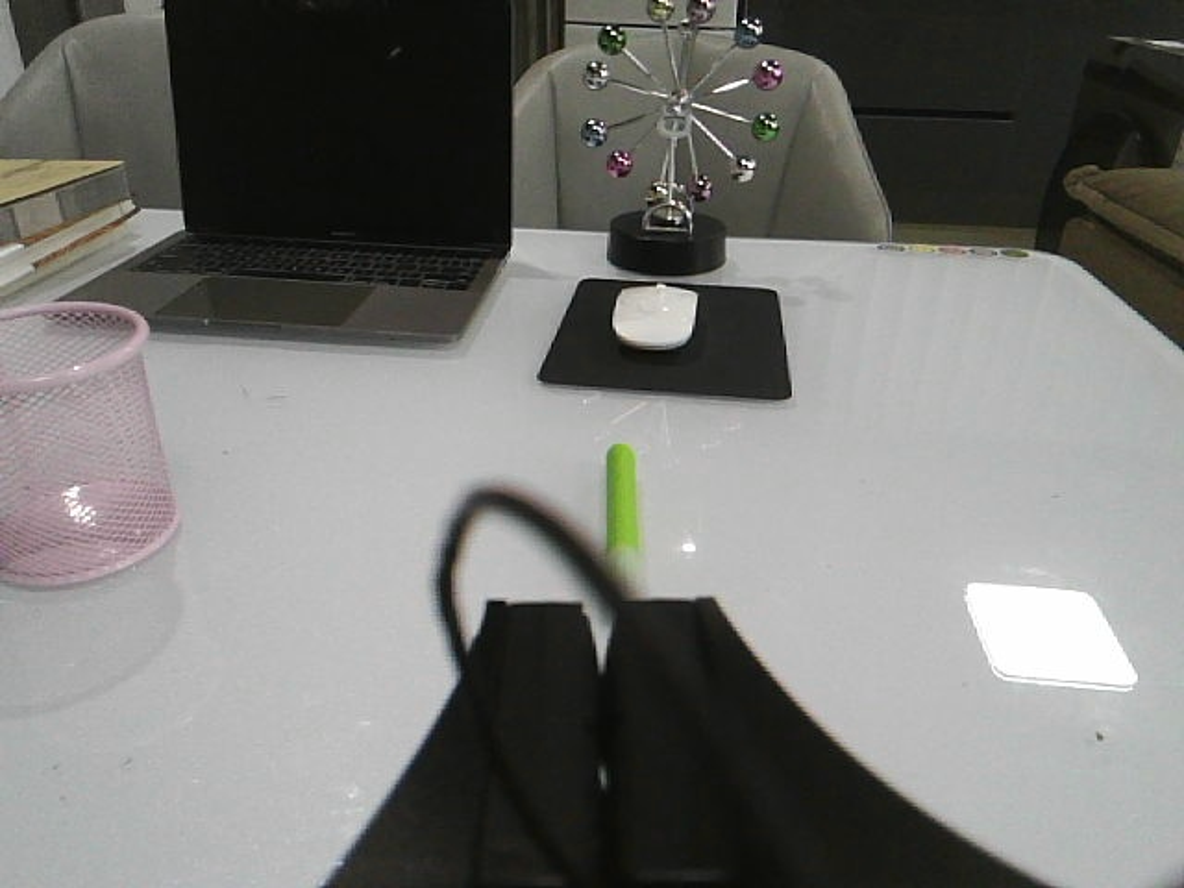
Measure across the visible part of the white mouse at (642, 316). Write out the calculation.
Actual size ≈ 5.7 cm
Edge pixels: (613, 316), (694, 316)
Size in pixels = 694 - 613 = 81 px
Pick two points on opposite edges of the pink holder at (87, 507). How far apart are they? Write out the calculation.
Actual size ≈ 12.6 cm
Edge pixels: (89, 304), (89, 578)
Size in pixels = 578 - 304 = 274 px
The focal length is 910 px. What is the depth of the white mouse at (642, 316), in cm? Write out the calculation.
Depth = focal length * actual size / size in pixels = 910 * 5.7 / 81 = 64.0 cm
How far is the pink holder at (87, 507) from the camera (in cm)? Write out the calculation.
Depth = focal length * actual size / size in pixels = 910 * 12.6 / 274 = 41.8 cm
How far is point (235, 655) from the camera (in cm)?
36.4
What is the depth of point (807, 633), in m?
0.38
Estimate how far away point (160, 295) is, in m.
0.69
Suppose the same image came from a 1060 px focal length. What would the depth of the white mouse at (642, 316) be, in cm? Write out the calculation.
Depth = focal length * actual size / size in pixels = 1060 * 5.7 / 81 = 74.6 cm
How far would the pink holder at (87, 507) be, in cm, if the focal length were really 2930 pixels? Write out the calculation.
Depth = focal length * actual size / size in pixels = 2930 * 12.6 / 274 = 134.7 cm
